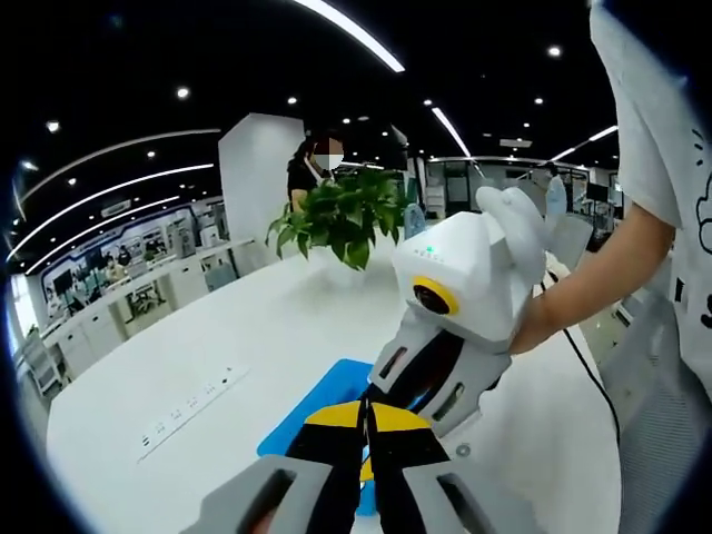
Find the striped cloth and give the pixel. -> I can't find the striped cloth in this picture.
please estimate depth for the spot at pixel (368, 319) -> approx. 495 millimetres
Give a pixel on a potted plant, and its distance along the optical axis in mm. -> (345, 218), 565 millimetres
